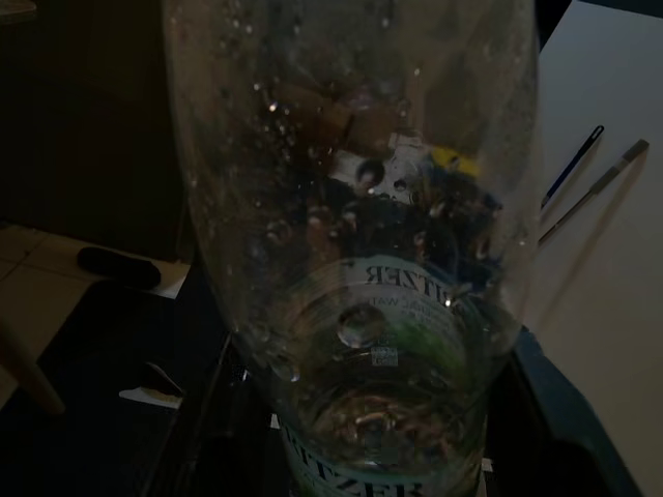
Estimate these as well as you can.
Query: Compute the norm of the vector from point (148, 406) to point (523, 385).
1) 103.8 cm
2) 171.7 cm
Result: 1
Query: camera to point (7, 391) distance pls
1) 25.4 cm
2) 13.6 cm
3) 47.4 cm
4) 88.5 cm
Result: 4
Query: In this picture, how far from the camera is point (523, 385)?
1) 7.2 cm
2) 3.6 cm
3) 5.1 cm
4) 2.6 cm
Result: 1
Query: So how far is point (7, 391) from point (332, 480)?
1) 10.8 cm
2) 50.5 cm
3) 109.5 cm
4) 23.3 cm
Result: 3
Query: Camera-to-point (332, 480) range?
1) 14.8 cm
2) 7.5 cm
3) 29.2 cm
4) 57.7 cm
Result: 2
